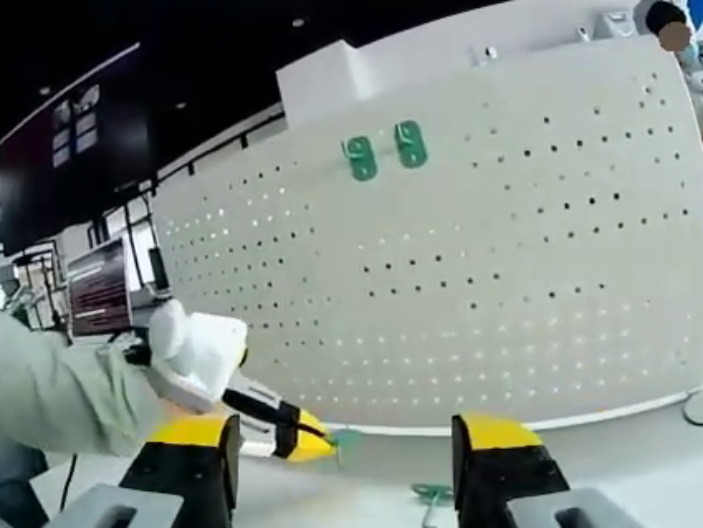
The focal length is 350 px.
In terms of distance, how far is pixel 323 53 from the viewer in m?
2.642

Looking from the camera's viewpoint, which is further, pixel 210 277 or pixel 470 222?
pixel 210 277

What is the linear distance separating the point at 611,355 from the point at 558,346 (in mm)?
62

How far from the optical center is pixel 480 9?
2175 mm

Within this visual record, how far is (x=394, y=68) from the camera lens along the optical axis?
8.601ft

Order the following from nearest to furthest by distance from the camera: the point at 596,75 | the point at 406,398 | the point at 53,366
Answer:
1. the point at 53,366
2. the point at 596,75
3. the point at 406,398

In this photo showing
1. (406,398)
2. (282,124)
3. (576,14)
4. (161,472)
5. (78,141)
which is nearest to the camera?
(161,472)

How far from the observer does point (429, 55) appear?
246.4cm

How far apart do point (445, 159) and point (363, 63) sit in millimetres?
2929

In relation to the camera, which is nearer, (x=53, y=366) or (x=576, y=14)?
(x=53, y=366)

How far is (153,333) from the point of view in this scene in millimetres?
226

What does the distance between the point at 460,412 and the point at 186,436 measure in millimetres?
330

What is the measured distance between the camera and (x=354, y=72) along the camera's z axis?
2.609 meters

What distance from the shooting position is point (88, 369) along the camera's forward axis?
20.6 cm

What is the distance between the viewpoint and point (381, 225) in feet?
1.120

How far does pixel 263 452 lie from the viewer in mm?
261

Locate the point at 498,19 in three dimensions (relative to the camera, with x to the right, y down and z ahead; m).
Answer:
(1.216, -1.956, 2.136)

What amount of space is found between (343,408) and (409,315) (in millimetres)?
157

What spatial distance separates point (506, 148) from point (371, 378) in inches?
11.01

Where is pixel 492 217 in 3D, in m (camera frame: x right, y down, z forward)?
(0.126, -0.041, 0.295)

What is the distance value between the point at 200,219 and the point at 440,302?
0.329 m

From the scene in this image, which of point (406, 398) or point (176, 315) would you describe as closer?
point (176, 315)

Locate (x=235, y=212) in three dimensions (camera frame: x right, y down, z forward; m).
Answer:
(-0.144, -0.063, 0.417)
